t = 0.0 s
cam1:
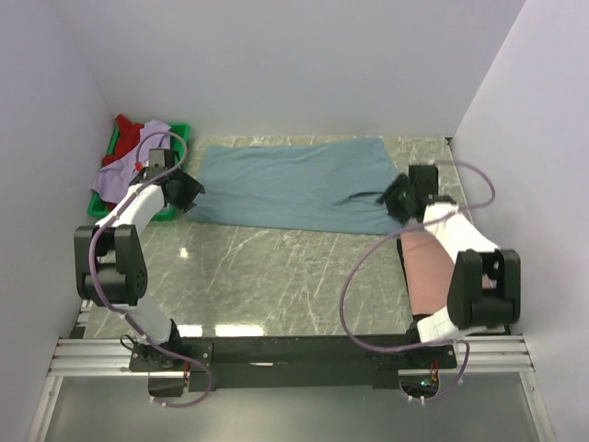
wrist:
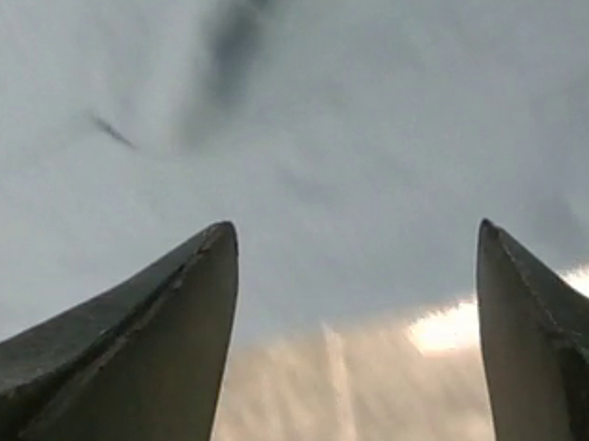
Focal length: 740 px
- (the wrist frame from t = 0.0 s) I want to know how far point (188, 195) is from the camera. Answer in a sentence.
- The picture puts point (188, 195) at a depth of 13 inches.
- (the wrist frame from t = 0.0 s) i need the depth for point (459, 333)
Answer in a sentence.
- The camera is separated from point (459, 333) by 10 inches.
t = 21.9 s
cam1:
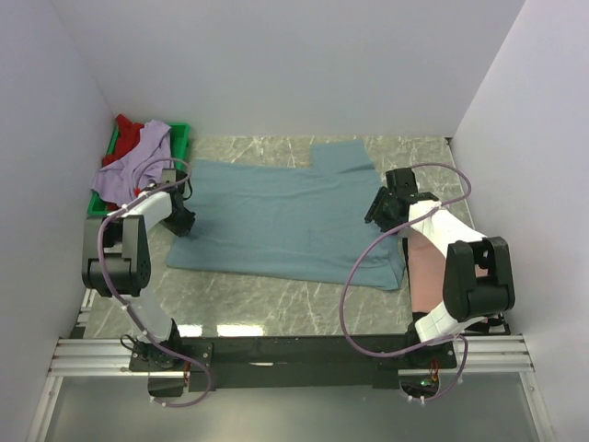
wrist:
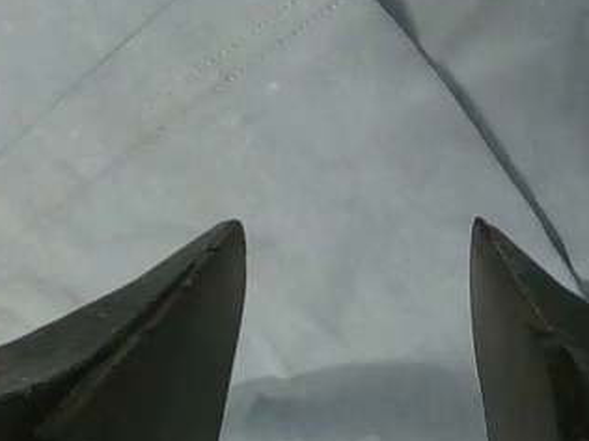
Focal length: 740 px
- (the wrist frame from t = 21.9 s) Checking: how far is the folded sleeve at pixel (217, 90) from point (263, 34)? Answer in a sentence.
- The estimated distance from point (263, 34) to the folded sleeve at pixel (217, 90) is 1 inch.
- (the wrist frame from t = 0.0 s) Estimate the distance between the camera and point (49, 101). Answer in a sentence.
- The scene depth at point (49, 101) is 14 inches.
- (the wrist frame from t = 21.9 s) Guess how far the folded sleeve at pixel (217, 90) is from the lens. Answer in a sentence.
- The folded sleeve at pixel (217, 90) has a depth from the camera of 8 inches.
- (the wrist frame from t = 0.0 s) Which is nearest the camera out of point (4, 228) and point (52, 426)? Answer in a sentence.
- Between point (52, 426) and point (4, 228), the nearer to the camera turns out to be point (52, 426).
